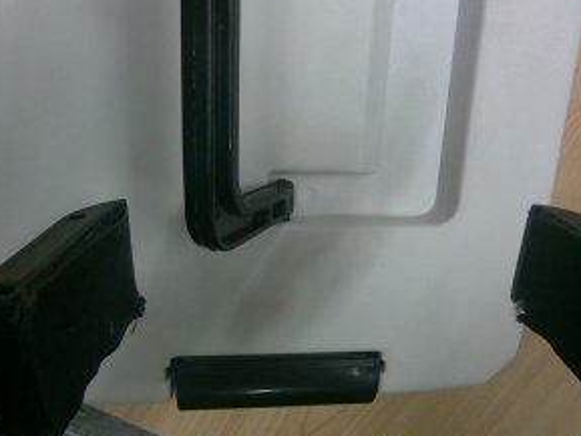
The straight-line distance between the surface at column 360, row 368 and the lid at column 280, row 79 is 96 mm.
The photo places the surface at column 346, row 248 at a depth of 137 mm.
The distance from the camera to the lid at column 280, row 79 is 124 mm.
